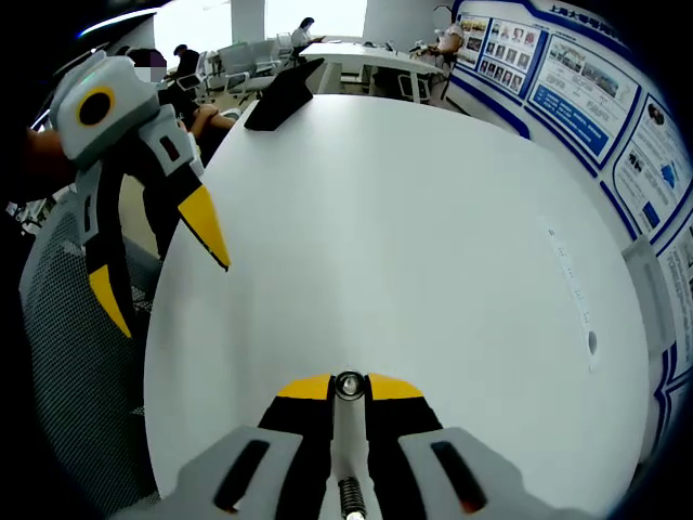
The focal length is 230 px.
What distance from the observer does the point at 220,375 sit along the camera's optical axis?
0.506 feet

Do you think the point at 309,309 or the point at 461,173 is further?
the point at 461,173

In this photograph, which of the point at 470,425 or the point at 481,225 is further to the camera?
the point at 481,225

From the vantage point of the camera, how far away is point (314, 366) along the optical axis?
0.169m

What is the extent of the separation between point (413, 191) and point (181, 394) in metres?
0.350

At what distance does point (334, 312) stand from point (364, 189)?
0.539ft

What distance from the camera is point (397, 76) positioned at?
1.525 metres

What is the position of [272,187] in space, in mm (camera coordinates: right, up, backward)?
(-99, 101, -268)

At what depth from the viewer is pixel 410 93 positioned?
63.87 inches

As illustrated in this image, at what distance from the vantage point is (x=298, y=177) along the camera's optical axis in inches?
11.07

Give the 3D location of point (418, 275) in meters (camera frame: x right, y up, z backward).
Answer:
(0.068, -0.008, -0.220)

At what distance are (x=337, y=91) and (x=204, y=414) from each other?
8.862ft

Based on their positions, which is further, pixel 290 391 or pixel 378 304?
pixel 378 304

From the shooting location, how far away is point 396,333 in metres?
0.189

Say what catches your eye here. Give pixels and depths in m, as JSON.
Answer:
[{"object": "spring", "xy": [349, 384], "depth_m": 0.108}]

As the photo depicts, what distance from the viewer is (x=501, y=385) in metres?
0.165

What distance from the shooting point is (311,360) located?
17.1 centimetres

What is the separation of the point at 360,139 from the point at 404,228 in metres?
0.206
